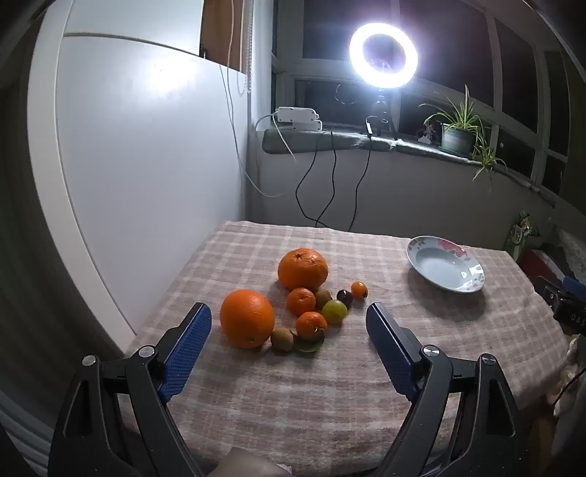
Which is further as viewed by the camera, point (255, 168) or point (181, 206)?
point (255, 168)

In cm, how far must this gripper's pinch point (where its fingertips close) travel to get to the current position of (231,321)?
11.9

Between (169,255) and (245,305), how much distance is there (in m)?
0.199

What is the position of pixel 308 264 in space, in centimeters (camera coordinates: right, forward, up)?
(2.8, 31.0, -2.7)

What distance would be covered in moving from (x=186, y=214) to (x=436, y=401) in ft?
1.412

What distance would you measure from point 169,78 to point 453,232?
984 mm

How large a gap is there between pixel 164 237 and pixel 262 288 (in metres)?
0.181

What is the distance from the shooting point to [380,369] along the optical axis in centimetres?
21.6

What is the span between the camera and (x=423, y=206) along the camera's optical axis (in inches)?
27.13

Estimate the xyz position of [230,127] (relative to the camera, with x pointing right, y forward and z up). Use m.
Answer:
(-0.154, 0.526, 0.310)

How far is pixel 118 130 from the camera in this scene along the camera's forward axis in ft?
0.619

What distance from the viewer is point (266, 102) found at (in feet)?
2.575

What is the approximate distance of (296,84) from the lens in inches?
45.78

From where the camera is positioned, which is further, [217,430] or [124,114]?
[124,114]

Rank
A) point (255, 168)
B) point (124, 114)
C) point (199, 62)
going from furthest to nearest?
point (255, 168) → point (199, 62) → point (124, 114)

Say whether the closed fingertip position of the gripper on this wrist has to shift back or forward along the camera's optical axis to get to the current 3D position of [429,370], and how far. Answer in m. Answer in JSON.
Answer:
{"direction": "back", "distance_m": 0.072}

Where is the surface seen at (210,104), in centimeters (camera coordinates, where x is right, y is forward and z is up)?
(-17.0, 39.8, 30.1)

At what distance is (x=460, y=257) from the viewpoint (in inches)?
14.52

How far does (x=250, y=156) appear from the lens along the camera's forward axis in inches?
27.25

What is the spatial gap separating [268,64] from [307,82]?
566mm

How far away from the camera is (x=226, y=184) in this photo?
0.560m

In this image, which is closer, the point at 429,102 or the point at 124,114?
the point at 124,114

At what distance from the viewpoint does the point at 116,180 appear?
20.7 centimetres

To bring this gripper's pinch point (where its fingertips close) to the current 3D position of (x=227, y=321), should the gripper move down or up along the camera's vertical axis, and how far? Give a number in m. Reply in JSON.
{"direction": "down", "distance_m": 0.048}

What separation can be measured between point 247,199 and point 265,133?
9.04 inches

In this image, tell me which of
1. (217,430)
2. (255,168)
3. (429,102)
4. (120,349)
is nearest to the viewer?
(217,430)

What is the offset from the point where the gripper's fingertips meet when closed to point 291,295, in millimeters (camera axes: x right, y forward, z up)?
(4, 161, -33)
